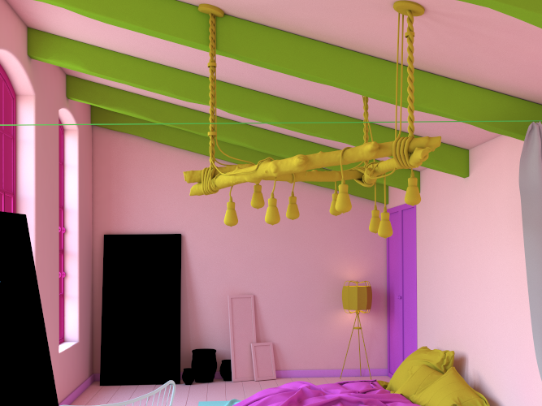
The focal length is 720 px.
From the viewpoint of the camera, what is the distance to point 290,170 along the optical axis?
4.56m

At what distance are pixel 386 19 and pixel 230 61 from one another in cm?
221

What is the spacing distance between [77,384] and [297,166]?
629cm

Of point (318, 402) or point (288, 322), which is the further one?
point (288, 322)

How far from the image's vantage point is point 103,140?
1096 cm

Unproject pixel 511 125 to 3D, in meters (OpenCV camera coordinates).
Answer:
(1.82, -0.59, 5.51)

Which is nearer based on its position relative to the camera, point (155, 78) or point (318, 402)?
point (318, 402)

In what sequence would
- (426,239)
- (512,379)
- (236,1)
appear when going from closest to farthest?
1. (236,1)
2. (512,379)
3. (426,239)

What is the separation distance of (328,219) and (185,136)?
2.51 m

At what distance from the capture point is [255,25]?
5.43 meters

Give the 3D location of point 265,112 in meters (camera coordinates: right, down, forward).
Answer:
(-0.06, -0.92, 7.42)

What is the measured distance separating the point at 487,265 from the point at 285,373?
187 inches

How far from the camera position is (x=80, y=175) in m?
9.98

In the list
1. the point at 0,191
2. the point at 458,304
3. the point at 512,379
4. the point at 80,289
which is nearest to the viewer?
the point at 512,379

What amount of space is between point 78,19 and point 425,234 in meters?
4.88

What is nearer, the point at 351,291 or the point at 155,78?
the point at 155,78

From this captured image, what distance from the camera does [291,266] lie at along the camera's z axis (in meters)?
11.0

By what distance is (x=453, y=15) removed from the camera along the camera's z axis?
4398 millimetres

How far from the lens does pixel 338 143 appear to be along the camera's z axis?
29.3 feet

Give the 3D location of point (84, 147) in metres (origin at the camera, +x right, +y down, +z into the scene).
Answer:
(-2.64, -0.78, 10.32)

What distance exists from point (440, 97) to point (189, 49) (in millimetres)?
2359

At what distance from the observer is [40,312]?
6181 mm

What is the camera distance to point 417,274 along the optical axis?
30.9 ft
